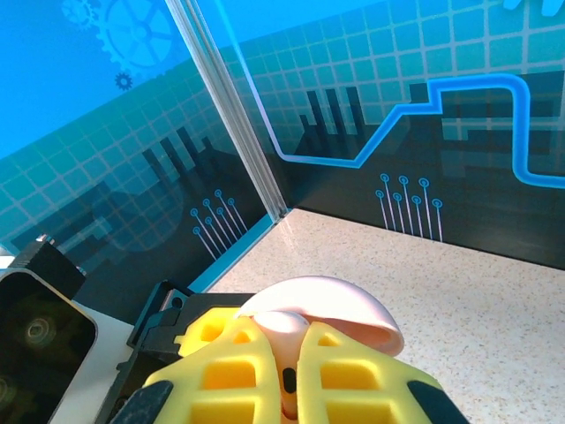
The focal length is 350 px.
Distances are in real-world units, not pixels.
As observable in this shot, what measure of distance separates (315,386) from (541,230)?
0.556 meters

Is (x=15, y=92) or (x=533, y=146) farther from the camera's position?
(x=15, y=92)

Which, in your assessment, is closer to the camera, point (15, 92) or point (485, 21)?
point (485, 21)

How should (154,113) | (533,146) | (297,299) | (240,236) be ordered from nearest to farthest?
1. (297,299)
2. (533,146)
3. (154,113)
4. (240,236)

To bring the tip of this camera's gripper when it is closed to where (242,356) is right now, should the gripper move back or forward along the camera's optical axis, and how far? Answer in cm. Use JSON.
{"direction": "back", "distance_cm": 2.1}

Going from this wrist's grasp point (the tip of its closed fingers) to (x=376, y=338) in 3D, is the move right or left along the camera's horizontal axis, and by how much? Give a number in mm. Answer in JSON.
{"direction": "right", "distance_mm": 23}

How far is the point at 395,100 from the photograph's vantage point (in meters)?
0.515

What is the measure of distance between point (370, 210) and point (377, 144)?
0.160 m

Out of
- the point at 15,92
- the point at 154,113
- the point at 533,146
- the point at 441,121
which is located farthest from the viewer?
the point at 154,113

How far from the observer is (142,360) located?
0.129 metres

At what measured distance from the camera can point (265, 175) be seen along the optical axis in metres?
0.863

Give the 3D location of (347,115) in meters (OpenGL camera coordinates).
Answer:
(0.109, 0.172, -0.594)

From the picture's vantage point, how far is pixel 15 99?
532 millimetres

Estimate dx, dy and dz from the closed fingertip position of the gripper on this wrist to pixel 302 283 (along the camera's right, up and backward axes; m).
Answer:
(0.004, 0.015, -0.005)

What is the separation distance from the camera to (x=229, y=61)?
0.713 meters

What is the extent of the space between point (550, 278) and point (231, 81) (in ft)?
2.215

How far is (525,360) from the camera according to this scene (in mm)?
423

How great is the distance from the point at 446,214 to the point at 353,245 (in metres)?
0.189

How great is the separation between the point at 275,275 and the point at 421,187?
0.326m

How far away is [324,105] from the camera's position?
2.022ft

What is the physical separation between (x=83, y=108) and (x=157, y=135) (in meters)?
0.138

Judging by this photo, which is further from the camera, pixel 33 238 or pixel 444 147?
pixel 33 238

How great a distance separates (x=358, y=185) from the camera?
0.682 metres

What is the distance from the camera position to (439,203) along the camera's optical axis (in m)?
0.577

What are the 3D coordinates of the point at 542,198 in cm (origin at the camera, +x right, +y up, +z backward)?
(34.6, 2.3, -45.7)

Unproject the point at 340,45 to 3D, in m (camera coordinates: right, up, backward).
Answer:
(0.086, 0.258, -0.522)

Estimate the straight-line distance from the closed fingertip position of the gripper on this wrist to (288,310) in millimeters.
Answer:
9
